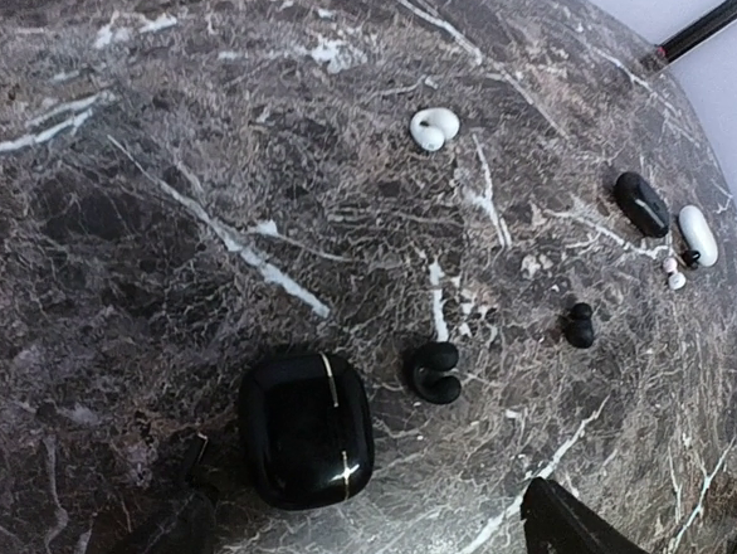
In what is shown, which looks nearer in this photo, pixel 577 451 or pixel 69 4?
pixel 69 4

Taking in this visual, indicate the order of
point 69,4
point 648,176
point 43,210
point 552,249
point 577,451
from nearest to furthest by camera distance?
point 43,210
point 69,4
point 577,451
point 552,249
point 648,176

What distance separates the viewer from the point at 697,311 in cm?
32.9

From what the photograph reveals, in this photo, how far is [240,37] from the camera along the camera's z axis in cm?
19.0

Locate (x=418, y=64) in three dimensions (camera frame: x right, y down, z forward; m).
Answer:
(0.030, -0.128, 0.239)

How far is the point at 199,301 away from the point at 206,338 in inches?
0.53

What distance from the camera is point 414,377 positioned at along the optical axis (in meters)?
0.17

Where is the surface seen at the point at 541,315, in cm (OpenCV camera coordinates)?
(9.4, 2.1, 22.2)

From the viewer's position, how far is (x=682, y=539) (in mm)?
239

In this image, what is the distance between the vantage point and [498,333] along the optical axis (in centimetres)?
20.4

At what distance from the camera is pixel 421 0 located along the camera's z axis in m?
0.27

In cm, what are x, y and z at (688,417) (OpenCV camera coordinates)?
(26.6, 11.4, 27.7)

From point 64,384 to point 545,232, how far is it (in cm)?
25.1

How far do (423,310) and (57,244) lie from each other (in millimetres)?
152

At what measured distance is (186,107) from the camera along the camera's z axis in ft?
0.55

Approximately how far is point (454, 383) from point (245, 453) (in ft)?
0.29

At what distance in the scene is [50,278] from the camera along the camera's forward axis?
0.12 meters

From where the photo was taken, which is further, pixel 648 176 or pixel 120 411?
pixel 648 176

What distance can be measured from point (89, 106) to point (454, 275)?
0.597 feet

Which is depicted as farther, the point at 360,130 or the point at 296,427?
the point at 360,130

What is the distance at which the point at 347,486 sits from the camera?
129 mm

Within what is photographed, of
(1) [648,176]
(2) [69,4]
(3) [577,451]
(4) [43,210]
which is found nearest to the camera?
(4) [43,210]

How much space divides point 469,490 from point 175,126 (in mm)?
202
